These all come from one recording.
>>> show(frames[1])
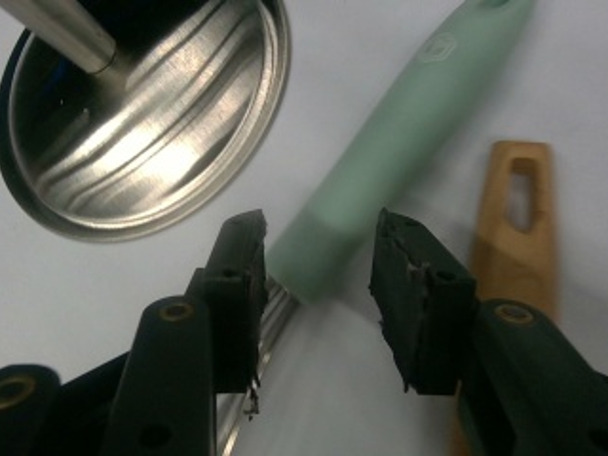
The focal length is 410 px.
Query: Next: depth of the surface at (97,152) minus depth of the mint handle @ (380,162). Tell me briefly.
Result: Depth difference is 40 millimeters.
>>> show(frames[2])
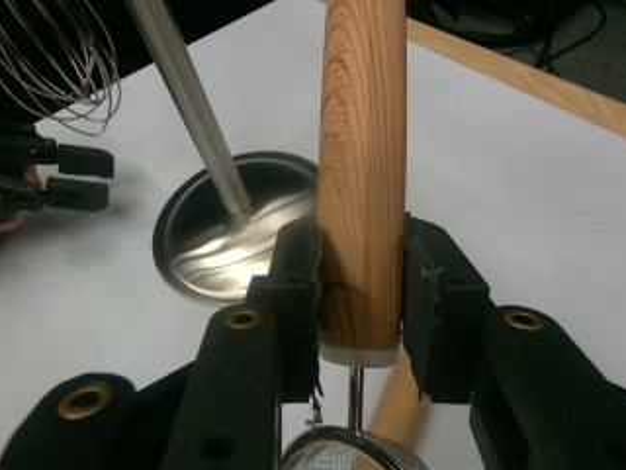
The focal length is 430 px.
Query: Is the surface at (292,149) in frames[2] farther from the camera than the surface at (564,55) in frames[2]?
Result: nope
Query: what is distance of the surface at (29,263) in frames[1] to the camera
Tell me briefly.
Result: It's about 170 millimeters away.
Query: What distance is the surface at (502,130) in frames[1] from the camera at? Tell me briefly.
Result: Maybe 134 millimeters.
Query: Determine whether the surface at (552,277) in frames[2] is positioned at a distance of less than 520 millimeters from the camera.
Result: yep
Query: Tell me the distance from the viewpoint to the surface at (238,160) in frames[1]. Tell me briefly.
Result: I'd estimate 152 millimeters.
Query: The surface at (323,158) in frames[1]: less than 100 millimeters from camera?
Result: nope
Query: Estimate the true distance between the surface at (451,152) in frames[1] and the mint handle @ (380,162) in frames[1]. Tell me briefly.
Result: ~26 millimeters
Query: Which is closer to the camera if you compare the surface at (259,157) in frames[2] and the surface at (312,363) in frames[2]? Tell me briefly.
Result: The nearer one is the surface at (312,363) in frames[2].
